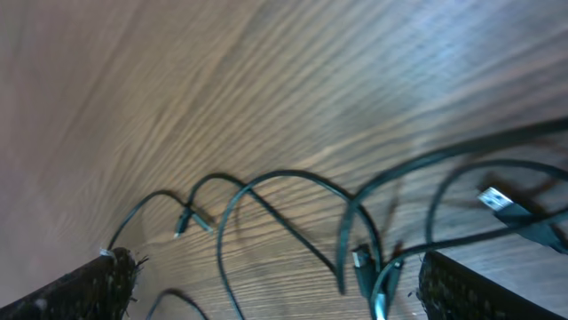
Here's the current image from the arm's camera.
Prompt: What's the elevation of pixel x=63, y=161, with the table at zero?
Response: Its height is 0.000 m.

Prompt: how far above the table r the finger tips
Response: The tips are 0.131 m up.

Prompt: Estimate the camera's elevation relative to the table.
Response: It's 0.200 m up.

